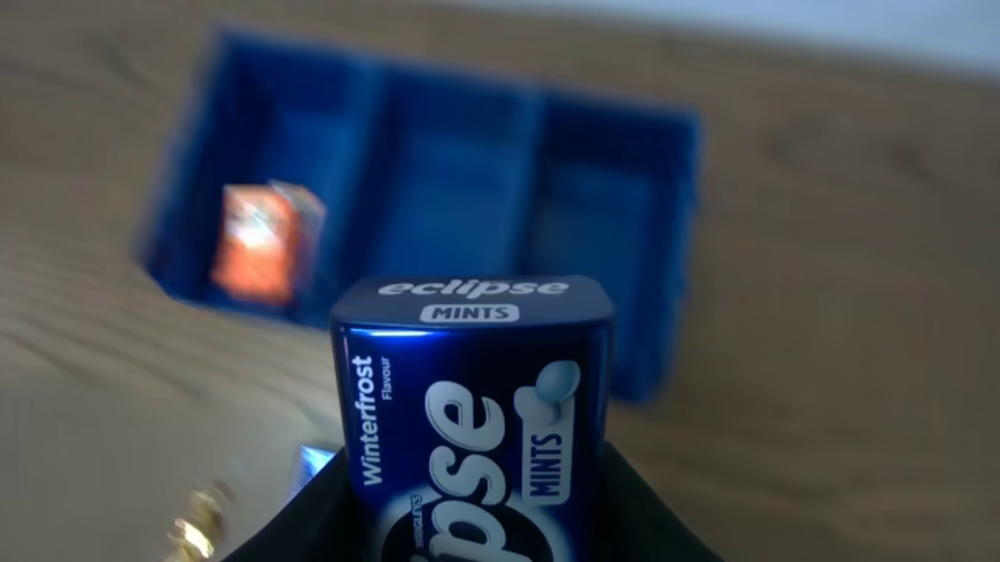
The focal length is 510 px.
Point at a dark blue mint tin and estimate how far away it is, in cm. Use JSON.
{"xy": [467, 422], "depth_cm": 6.2}
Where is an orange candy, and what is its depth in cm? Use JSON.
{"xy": [263, 242], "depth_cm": 31.1}
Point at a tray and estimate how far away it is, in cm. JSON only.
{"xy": [627, 234], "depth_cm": 35.3}
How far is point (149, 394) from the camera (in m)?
0.341
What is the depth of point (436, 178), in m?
0.367
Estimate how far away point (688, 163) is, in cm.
28.0
